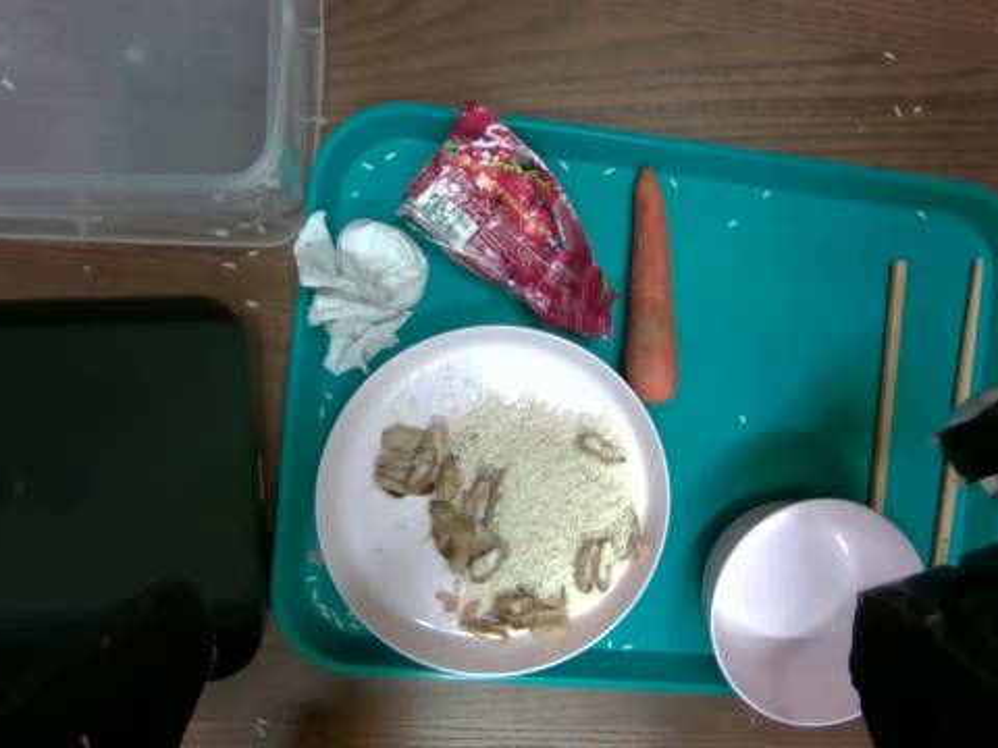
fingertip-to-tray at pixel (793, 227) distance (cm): 35.2
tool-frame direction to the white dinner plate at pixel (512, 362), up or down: down
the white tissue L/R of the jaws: left
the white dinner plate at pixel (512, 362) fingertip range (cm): 27.1
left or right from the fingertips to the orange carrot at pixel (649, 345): right
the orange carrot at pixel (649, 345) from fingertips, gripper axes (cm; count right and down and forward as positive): 6.1, 7.0, 25.7
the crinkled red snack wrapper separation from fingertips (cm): 28.6
